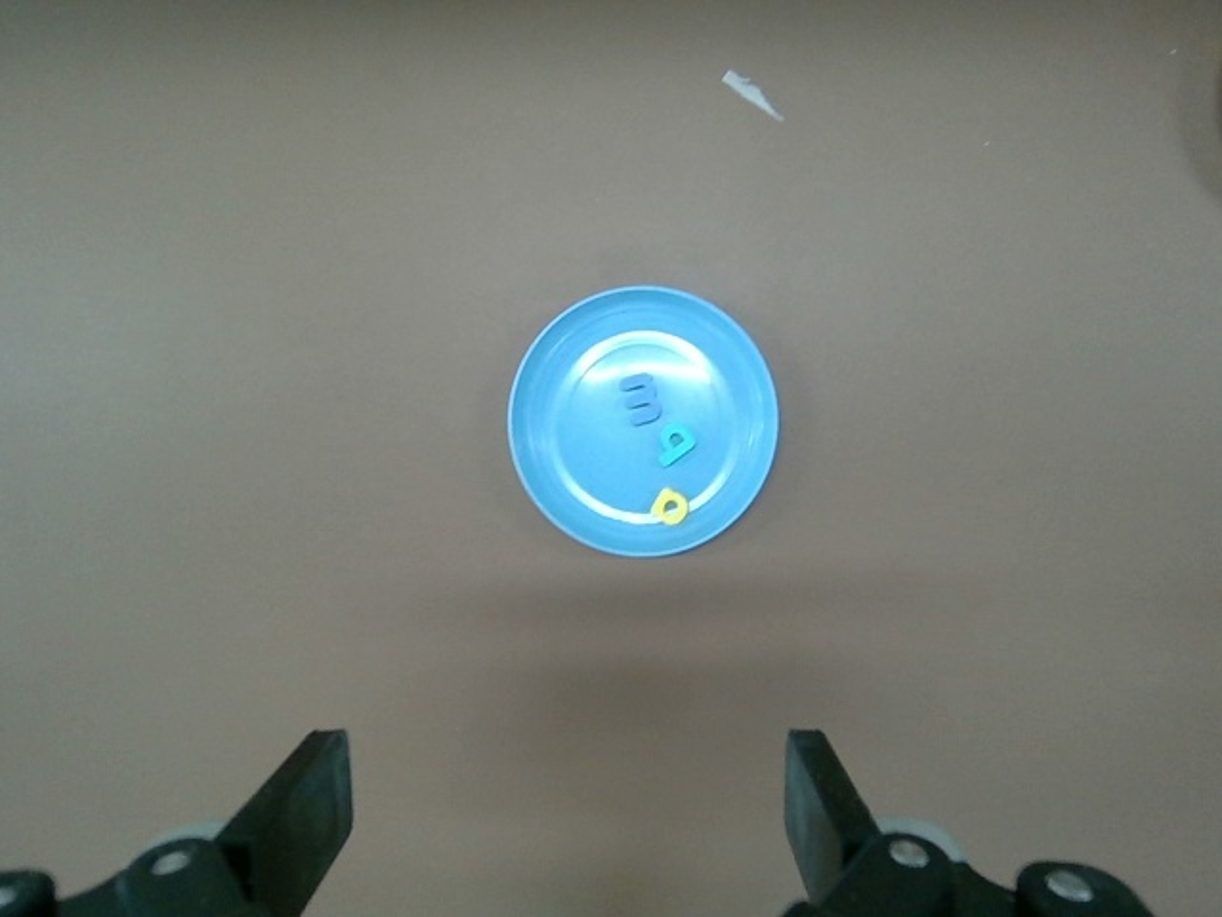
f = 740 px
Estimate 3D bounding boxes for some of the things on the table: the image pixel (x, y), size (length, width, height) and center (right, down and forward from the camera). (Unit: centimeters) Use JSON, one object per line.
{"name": "blue plate", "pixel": [644, 421], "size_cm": [19.3, 19.2, 1.8], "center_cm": [2.4, -2.7, 55.4]}

